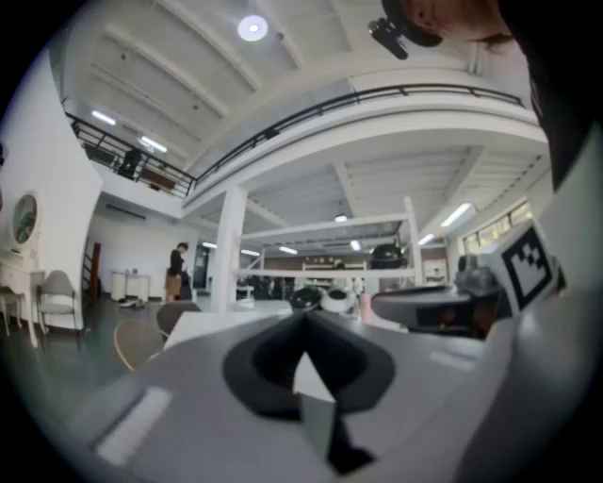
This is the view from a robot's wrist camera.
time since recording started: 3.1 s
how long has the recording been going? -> 3.1 seconds
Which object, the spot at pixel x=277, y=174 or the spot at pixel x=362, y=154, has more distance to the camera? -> the spot at pixel x=277, y=174
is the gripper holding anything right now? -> it doesn't look like it's holding anything clearly recognizable.
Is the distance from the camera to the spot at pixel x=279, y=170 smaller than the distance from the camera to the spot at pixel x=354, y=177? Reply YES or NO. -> YES
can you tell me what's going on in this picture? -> it's a fisheye view from a gripper inside a big white room with an upper balcony, tables, chairs and a person standing in the background.
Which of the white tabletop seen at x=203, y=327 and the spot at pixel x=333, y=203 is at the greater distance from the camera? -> the spot at pixel x=333, y=203
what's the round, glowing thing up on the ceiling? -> a ceiling light
